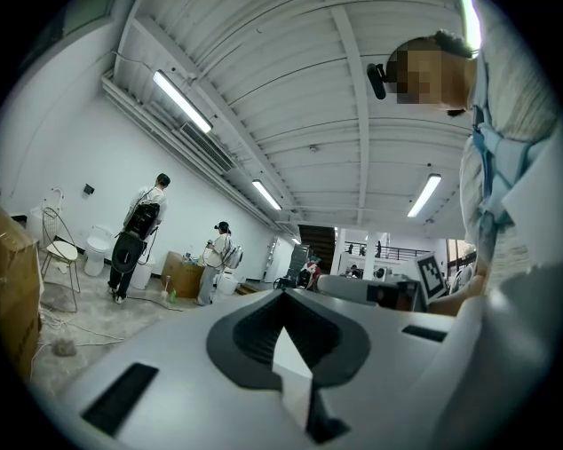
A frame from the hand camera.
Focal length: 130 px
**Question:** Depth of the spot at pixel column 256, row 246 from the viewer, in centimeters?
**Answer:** Close to 502.3 cm.

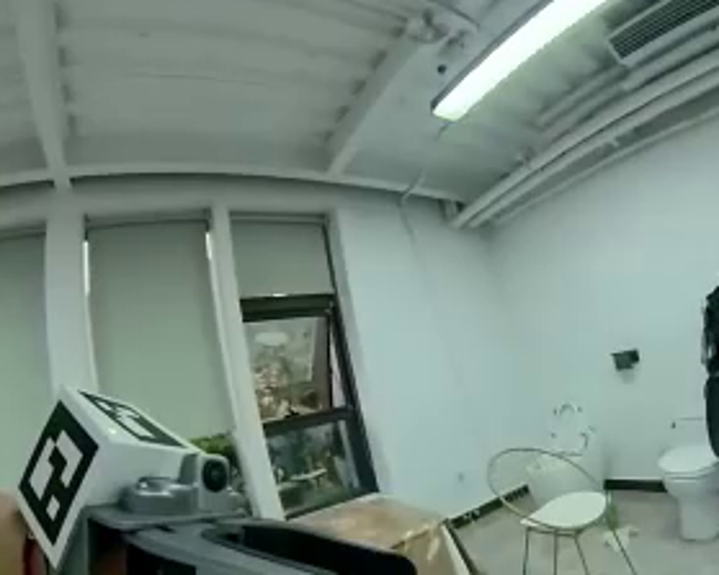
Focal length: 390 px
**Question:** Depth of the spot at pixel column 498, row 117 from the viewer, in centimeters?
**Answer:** Close to 272.6 cm.

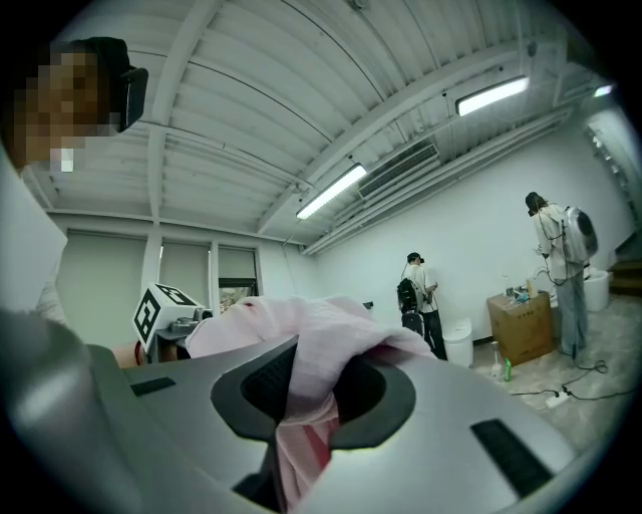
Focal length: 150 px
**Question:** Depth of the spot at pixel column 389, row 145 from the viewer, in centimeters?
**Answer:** Close to 157.9 cm.

